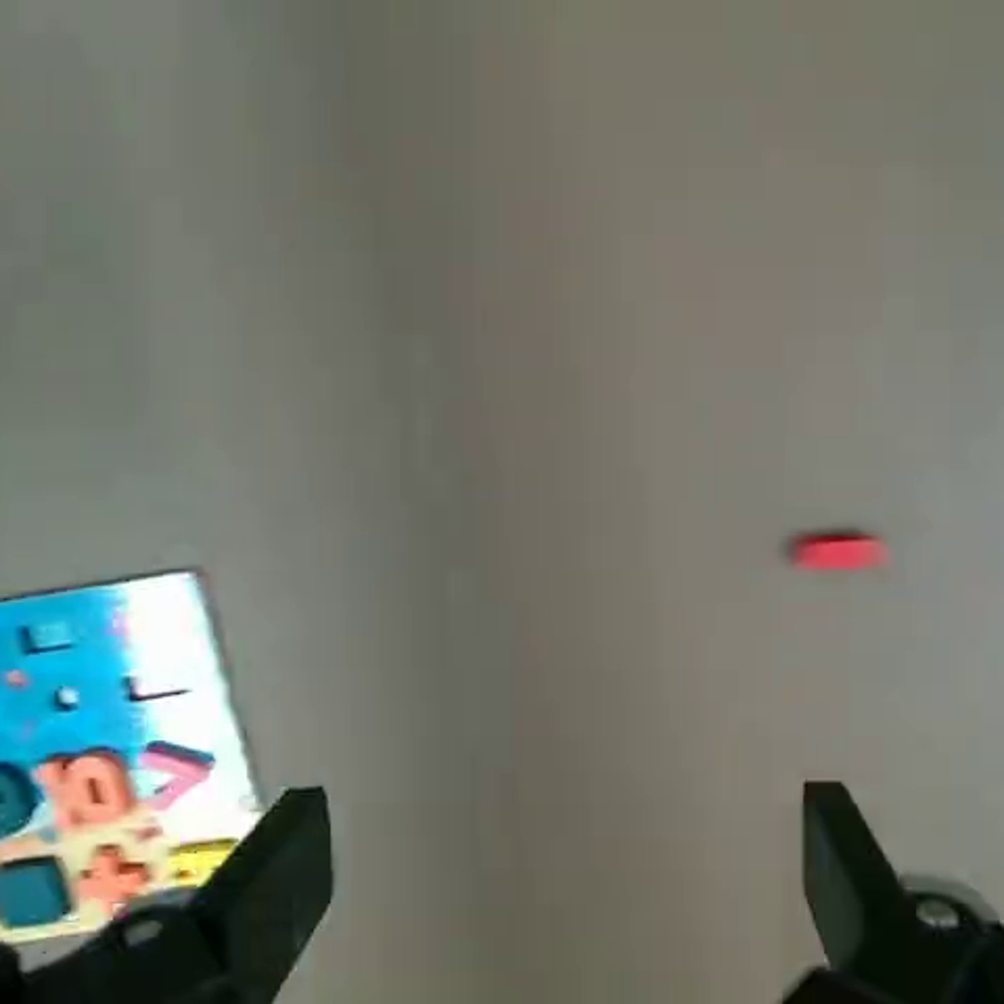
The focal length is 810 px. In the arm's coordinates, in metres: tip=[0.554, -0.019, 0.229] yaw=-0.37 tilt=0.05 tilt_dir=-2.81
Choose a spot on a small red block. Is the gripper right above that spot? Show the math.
Small red block: pixel (827, 553)
Where the gripper would land: (620, 549)
Gap right in the picture ≈ 0.094 m
Gap up in the picture ≈ 0.000 m
Picture right, in the arm's axes = (cos(yaw), sin(yaw)) = (cos(-0.37), sin(-0.37)) = (0.932, -0.362)
Picture up, in the arm's axes = (-sin(yaw), cos(yaw)) = (0.362, 0.932)
Move = gap right · picture right + gap up · picture up = 0.094 · (0.932, -0.362) + 0.000 · (0.362, 0.932) = (0.088, -0.034) m
New position = tip + move = (0.554, -0.019) + (0.088, -0.034) = (0.642, -0.053) m
Length of the move = √(0.088² + (-0.034)²) = 0.094 m
Lined up (within 0.02 m)? 0.094 ≥ 0.02, so no
